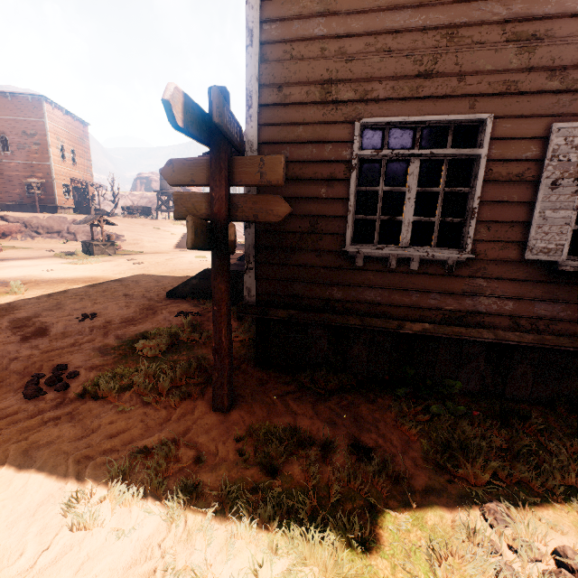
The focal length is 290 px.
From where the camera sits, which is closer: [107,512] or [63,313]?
[107,512]

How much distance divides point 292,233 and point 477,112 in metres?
2.38

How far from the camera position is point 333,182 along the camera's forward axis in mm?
3533

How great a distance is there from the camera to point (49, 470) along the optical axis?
2424mm

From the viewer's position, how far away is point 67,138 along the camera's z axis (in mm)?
31797

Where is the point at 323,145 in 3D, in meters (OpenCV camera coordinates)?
(0.42, -1.72, 3.47)

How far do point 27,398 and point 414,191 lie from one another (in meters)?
5.20

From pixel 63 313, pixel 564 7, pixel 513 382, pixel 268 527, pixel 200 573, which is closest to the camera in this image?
pixel 200 573

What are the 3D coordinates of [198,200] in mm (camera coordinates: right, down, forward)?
(-908, -881, 2893)

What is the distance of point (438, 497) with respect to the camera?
2301 millimetres

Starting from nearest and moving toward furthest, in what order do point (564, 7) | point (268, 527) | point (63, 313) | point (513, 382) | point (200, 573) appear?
point (200, 573), point (268, 527), point (564, 7), point (513, 382), point (63, 313)

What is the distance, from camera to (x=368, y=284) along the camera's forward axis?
3676 millimetres

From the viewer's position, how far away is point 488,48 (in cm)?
294

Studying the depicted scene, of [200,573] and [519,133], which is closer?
[200,573]

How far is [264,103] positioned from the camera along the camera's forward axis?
3504mm

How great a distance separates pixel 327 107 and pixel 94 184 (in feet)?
127

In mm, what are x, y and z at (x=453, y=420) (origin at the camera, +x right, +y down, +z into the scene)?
(1780, 1419, 3121)

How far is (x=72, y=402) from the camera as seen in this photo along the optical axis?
3.39 m

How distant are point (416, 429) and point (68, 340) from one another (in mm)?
5694

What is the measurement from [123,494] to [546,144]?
502 cm

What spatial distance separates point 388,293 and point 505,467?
199 cm

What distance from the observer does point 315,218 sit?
12.0 ft
